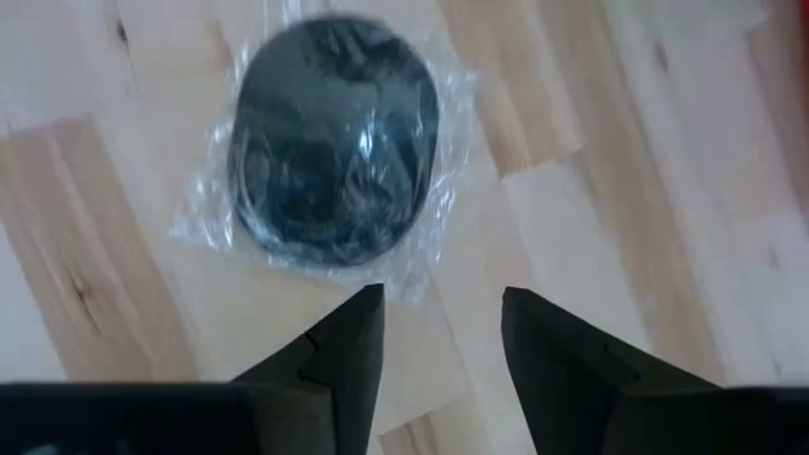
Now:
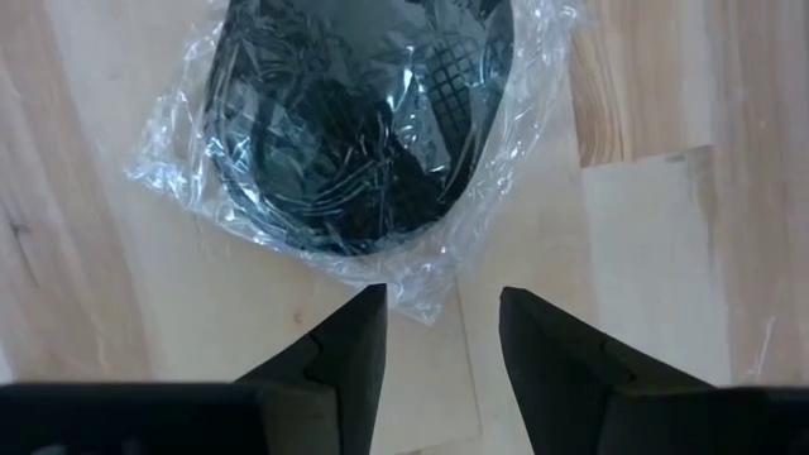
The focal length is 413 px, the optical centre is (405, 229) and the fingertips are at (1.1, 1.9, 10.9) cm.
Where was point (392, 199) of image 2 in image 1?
[375, 220]
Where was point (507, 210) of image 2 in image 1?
[456, 215]
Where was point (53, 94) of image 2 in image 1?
[107, 183]
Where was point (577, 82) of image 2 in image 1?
[484, 119]
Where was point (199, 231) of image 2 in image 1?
[232, 268]
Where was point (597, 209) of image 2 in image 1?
[517, 204]
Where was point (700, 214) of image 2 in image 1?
[588, 201]
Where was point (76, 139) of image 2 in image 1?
[128, 214]
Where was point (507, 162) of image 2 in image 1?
[449, 181]
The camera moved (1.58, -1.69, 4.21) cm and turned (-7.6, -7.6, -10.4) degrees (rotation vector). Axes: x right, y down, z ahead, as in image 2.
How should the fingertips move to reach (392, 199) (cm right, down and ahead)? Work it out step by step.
Same point in image 1: (375, 220)
Lens distortion: small
Without the rotation = (375, 220) rotated by (7.6, 7.6, 10.4) degrees = (437, 165)
Shift in x = 437 - 392 = 45 px
Pixels from centre = 437 - 405 = 32 px
Depth = (focal length · move right - pixels from centre · move ahead) / shift = (413 · 1.58 - 32 · 4.21) / 45 = (652.54 - 134.72) / 45 = 517.82 / 45 = 11.5 cm
Right of the camera = (x - centre x) · depth / focal length = (392 - 405) · 11.5 / 413 = -0.4 cm
Down from the camera = (y - centre y) · depth / focal length = (199 - 229) · 11.5 / 413 = -0.8 cm
Offset = (right, down, depth) - fingertips = (-0.4, -0.8, 11.5) - (1.1, 1.9, 10.9) = (-1.5, -2.7, 0.6) cm
Would the fingertips close on that exact spot? no
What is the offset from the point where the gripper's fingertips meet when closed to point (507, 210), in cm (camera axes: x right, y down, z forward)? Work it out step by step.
Same point in image 1: (456, 215)
Lens distortion: small
Without the rotation = (456, 215) rotated by (7.6, 7.6, 10.4) degrees = (520, 174)
Shift in y = 174 - 210 = -36 px
Pixels from centre = 174 - 229 = -55 px
Depth = (focal length · move down - pixels from centre · move ahead) / shift = (413 · (-1.69) - (-55) · 4.21) / (-36) = (-697.97 - (-231.55)) / (-36) = -466.42 / (-36) = 13.0 cm
Right of the camera = (x - centre x) · depth / focal length = (507 - 405) · 13.0 / 413 = 3.2 cm
Down from the camera = (y - centre y) · depth / focal length = (210 - 229) · 13.0 / 413 = -0.6 cm
Offset = (right, down, depth) - fingertips = (3.2, -0.6, 13.0) - (1.1, 1.9, 10.9) = (2.1, -2.5, 2.1) cm
Would the fingertips close on that exact spot? no
